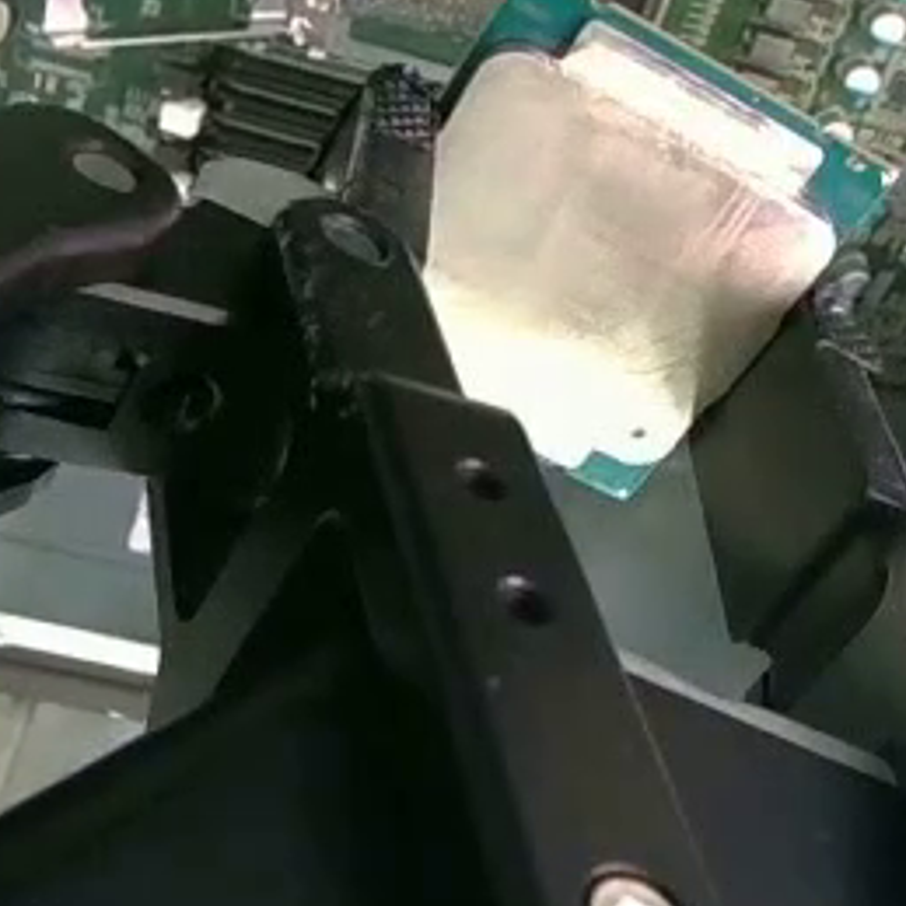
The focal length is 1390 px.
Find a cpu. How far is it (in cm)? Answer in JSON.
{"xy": [613, 257], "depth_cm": 14.5}
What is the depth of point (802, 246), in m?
0.144
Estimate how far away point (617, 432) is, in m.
0.159
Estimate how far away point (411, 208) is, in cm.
12.5
